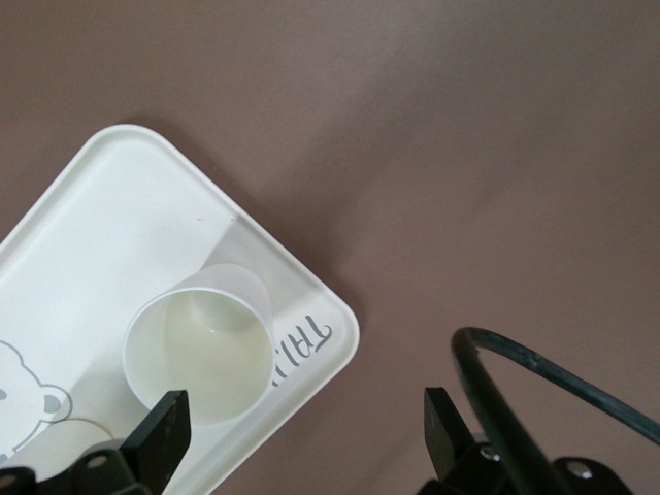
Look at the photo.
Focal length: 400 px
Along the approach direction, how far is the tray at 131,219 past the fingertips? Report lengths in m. 0.105 m
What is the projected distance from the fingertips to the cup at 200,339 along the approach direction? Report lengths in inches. 4.1 in
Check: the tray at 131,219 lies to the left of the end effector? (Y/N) Y
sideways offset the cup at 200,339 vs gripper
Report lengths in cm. left by 7.7 cm
